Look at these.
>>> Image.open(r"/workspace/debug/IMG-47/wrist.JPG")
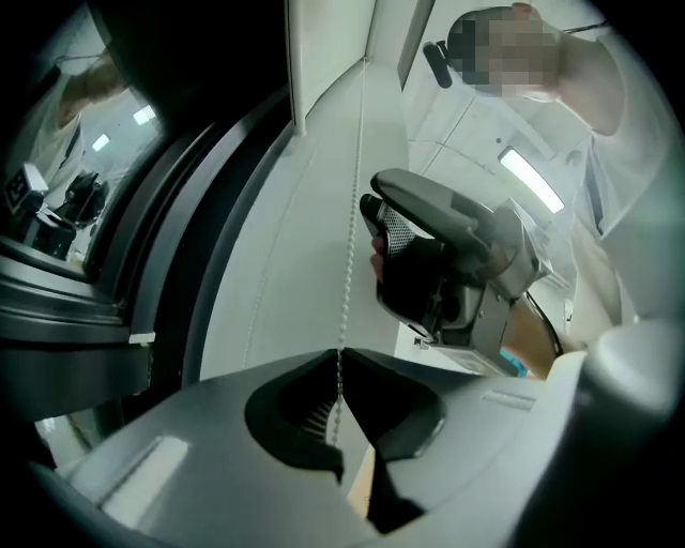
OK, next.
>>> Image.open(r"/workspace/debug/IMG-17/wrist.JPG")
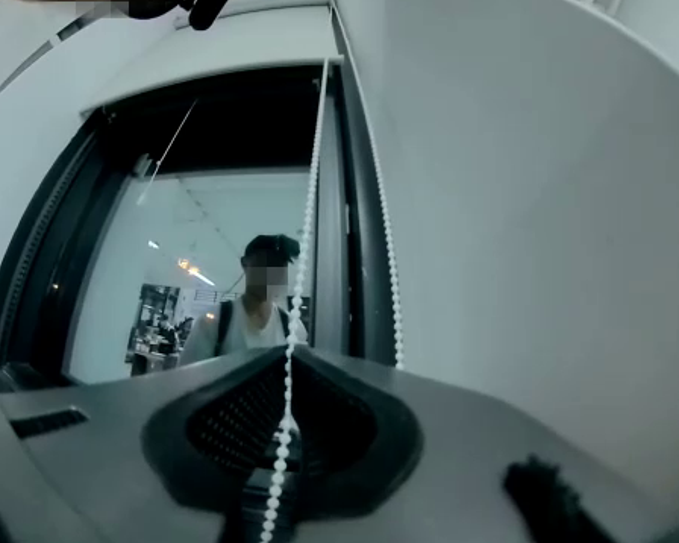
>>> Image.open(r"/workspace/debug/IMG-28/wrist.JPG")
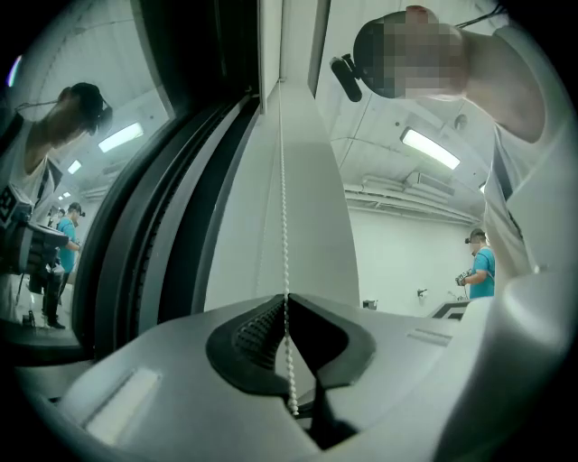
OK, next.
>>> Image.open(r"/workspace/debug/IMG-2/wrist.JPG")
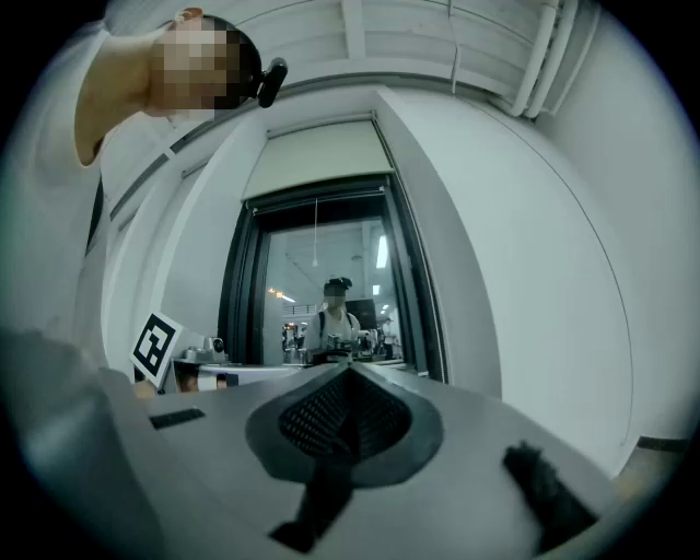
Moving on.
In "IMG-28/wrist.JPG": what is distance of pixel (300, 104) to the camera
46.8 centimetres
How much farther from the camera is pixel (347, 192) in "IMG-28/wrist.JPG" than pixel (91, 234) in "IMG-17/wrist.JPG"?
150.9 centimetres
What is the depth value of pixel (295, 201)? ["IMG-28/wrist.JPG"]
24.4 centimetres
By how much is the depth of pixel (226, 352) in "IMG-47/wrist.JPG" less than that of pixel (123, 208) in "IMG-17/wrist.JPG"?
32.6 centimetres
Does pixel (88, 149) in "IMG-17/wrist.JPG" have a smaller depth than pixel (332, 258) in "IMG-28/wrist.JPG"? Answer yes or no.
no
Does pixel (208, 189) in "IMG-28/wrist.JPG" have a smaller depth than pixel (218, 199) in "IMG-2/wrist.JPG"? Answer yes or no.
yes
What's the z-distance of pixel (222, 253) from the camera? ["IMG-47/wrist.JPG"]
16.6 centimetres
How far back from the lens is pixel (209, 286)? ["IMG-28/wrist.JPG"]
17.4 centimetres
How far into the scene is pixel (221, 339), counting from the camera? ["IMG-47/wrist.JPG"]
15.9 centimetres
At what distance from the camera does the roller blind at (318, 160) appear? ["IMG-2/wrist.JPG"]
72.9 centimetres
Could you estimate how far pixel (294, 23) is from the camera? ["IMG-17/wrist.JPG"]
46.0 centimetres
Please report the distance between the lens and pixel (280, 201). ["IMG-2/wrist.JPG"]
69.8 centimetres
